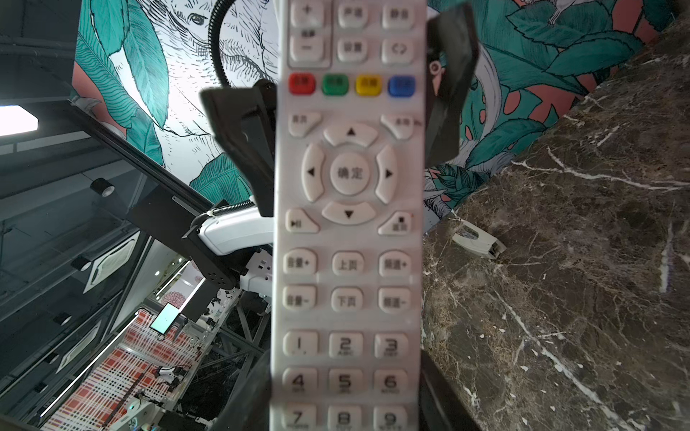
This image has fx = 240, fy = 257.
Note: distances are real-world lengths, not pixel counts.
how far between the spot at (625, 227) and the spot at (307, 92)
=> 445 millimetres.
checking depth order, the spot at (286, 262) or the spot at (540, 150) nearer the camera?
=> The spot at (286, 262).
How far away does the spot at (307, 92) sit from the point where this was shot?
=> 75 millimetres.
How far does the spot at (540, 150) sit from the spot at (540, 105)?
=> 129 millimetres.
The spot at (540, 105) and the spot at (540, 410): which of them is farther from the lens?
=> The spot at (540, 105).
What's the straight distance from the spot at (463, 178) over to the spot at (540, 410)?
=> 492 millimetres.
